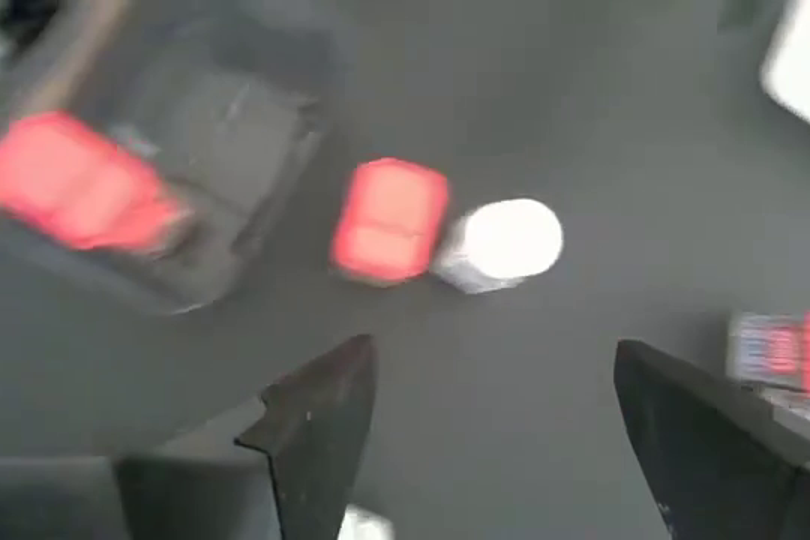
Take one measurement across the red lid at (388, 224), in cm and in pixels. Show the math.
True size ≈ 7.2 cm
Endpoints: (373, 278), (406, 162)
Size in the image = √((406 − 373)² + (278 − 162)²) = 121 px
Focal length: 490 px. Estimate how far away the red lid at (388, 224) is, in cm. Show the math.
Depth = focal length × true size / size in the image = 490 × 7.2 / 121 = 29.2 cm
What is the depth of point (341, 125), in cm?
36.6
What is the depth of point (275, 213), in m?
0.348
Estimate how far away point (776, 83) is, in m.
0.465
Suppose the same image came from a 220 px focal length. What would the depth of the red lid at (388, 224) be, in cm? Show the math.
Depth = focal length × true size / size in the image = 220 × 7.2 / 121 = 13.1 cm
